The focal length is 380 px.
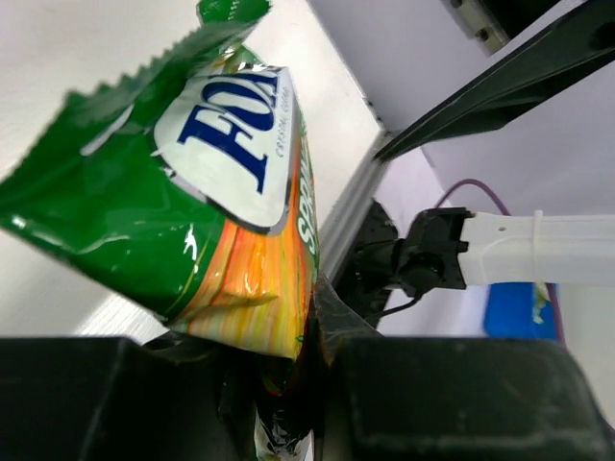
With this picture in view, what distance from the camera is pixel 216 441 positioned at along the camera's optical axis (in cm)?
7.4

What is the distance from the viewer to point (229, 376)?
81 mm

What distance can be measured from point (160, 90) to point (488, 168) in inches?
26.69

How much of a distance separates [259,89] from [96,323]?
0.828ft

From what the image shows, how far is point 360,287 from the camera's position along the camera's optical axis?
1.584 feet

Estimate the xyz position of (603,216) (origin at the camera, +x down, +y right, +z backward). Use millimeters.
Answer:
(-16, 273, -335)

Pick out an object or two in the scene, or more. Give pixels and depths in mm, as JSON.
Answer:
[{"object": "pouch", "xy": [221, 192], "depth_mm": 68}]

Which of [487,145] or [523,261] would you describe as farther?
[487,145]

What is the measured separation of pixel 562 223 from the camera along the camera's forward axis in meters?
0.345

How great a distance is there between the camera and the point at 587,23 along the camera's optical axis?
0.400ft

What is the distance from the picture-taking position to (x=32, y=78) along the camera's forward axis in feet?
0.889

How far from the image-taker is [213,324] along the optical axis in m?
0.067

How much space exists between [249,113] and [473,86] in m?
0.093

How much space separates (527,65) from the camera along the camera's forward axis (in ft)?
0.425

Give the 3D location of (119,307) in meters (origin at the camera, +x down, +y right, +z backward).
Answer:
(0.057, -0.139, -0.290)

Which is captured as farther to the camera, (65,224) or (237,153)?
(237,153)

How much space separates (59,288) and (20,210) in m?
0.255
